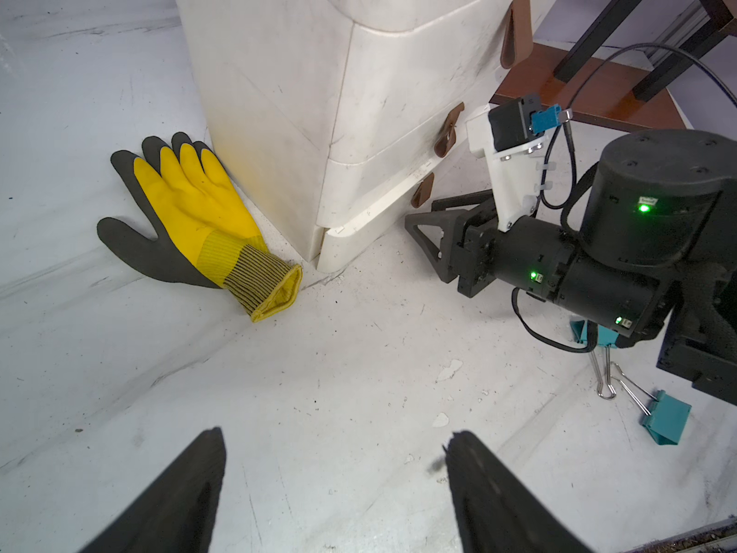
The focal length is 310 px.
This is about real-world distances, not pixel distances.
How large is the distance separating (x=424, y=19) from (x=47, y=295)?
0.361m

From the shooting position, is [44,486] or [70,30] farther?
[70,30]

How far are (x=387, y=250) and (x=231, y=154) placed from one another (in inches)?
7.65

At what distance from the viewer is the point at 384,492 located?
0.275m

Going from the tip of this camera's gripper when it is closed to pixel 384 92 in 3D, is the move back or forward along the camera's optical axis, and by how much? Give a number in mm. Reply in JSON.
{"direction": "forward", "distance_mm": 64}

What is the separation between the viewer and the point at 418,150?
0.885 ft

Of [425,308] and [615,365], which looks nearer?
[425,308]

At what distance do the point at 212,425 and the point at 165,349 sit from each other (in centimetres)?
7.8

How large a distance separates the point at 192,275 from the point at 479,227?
0.870ft

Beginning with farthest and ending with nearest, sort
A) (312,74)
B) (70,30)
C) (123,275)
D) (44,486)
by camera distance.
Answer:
(70,30) → (123,275) → (44,486) → (312,74)

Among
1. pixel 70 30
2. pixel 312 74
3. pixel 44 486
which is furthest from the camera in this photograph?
pixel 70 30

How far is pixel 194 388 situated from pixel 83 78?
38.7cm

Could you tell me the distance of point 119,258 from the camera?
28.5 cm

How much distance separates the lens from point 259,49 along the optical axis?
0.588ft

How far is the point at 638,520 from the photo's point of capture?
0.326 meters

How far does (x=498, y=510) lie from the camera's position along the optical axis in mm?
73

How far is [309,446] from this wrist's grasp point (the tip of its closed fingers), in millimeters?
203

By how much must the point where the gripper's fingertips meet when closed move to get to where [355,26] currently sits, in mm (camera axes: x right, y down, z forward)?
(3, -149, 35)

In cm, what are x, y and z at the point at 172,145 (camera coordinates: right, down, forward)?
(-22.2, -13.9, 33.0)

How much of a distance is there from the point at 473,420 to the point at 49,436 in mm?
367

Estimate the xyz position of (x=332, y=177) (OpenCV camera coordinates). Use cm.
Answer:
(-2.6, -6.4, 21.1)

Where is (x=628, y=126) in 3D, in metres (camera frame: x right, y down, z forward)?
(0.436, -0.239, 0.562)

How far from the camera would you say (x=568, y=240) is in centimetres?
25.5

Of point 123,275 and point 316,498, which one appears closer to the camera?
point 316,498

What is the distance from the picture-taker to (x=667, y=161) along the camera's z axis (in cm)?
18.9

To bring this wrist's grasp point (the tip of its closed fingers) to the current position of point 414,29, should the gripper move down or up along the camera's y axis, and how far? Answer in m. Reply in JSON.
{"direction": "up", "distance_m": 0.152}

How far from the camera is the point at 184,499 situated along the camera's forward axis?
2.81 inches
